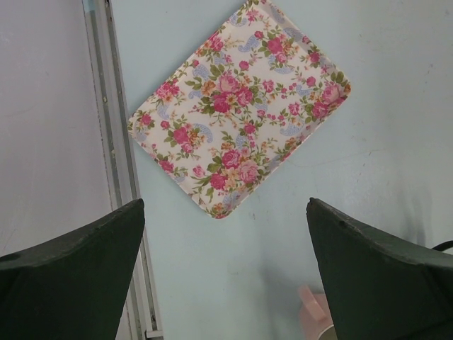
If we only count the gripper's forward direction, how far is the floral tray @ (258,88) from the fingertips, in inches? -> About 11.5 in.
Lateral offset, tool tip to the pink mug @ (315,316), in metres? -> 0.106 m to the right.
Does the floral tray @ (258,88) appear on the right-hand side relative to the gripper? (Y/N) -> Y.
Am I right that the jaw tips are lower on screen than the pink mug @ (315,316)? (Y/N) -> N.
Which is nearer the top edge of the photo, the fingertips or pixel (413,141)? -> Pixel (413,141).
